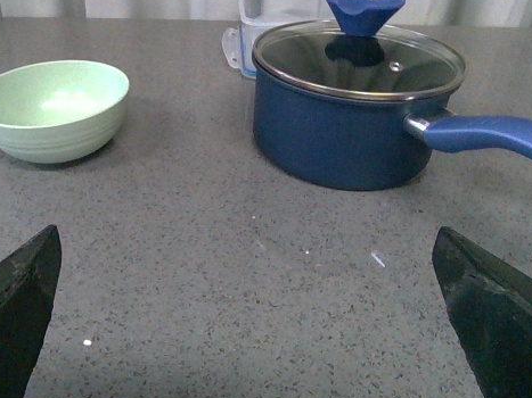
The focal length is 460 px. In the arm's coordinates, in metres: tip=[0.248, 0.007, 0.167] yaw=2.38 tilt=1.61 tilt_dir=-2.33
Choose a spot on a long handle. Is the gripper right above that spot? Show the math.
Long handle: pixel (447, 131)
Where the gripper would land: below the picture
Gap right in the picture ≈ 0.151 m
Gap up in the picture ≈ 0.188 m
Picture right, in the arm's axes = (cos(yaw), sin(yaw)) = (cos(2.38), sin(2.38)) = (-0.724, 0.690)
Picture up, in the arm's axes = (-sin(yaw), cos(yaw)) = (-0.690, -0.724)
Move = gap right × picture right + gap up × picture up = 0.151 × (-0.724, 0.690) + 0.188 × (-0.690, -0.724) = (-0.239, -0.032) m
Target = tip + move = (0.248, 0.007) + (-0.239, -0.032) = (0.009, -0.025) m
Length of the move = √((-0.239)² + (-0.032)²) = 0.241 m
Lined up (within 0.02 m)? 0.241 ≥ 0.02, so no
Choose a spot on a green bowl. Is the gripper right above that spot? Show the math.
Green bowl: pixel (55, 110)
Where the gripper would land: below the picture
Gap right in the picture ≈ -0.159 m
Gap up in the picture ≈ 0.333 m
Picture right, in the arm's axes = (cos(yaw), sin(yaw)) = (cos(2.38), sin(2.38)) = (-0.724, 0.690)
Picture up, in the arm's axes = (-sin(yaw), cos(yaw)) = (-0.690, -0.724)
Move = gap right × picture right + gap up × picture up = -0.159 × (-0.724, 0.690) + 0.333 × (-0.690, -0.724) = (-0.115, -0.351) m
Target = tip + move = (0.248, 0.007) + (-0.115, -0.351) = (0.133, -0.344) m
Length of the move = √((-0.115)² + (-0.351)²) = 0.369 m
Lined up (within 0.02 m)? 0.369 ≥ 0.02, so no
